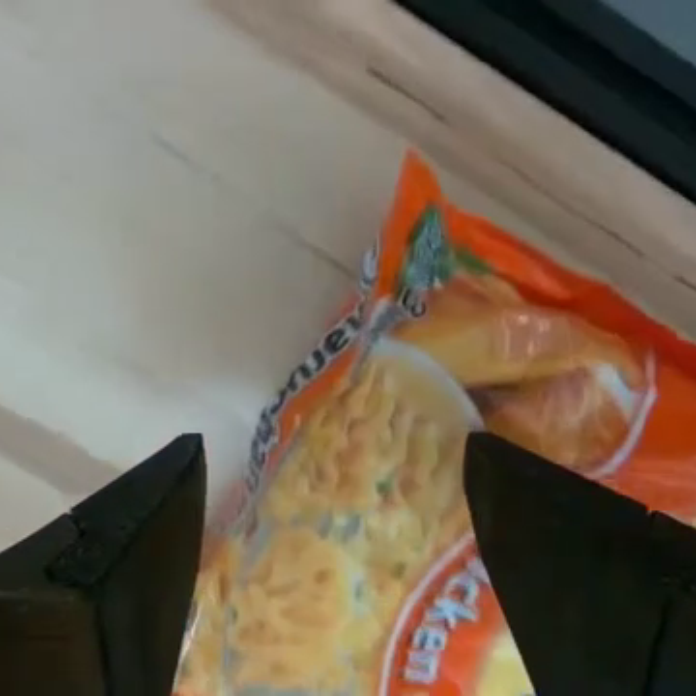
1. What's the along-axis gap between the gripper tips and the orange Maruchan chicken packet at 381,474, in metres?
0.013
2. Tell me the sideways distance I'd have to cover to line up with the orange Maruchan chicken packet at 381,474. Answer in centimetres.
right 1.0
